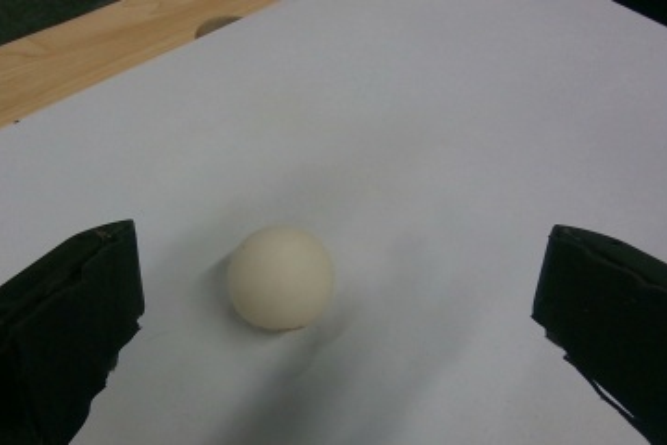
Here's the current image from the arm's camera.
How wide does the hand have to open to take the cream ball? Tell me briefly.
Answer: The cream ball is approximately 1.6 in in width.
